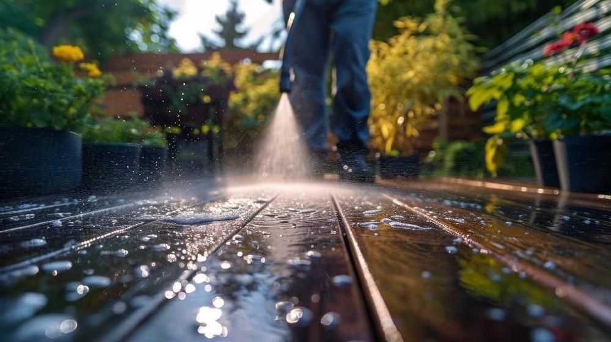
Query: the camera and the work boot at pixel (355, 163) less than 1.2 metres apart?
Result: no
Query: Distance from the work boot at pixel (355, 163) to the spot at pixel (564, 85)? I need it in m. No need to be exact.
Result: 0.9 metres
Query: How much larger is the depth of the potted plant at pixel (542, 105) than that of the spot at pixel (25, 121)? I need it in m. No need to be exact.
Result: 0.3 metres
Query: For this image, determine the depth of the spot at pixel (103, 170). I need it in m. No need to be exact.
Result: 2.2 metres
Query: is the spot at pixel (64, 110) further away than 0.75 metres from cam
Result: yes
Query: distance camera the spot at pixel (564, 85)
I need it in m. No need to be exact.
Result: 2.0 metres
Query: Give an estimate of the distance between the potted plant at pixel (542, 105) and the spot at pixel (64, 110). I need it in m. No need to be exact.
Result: 1.8 metres
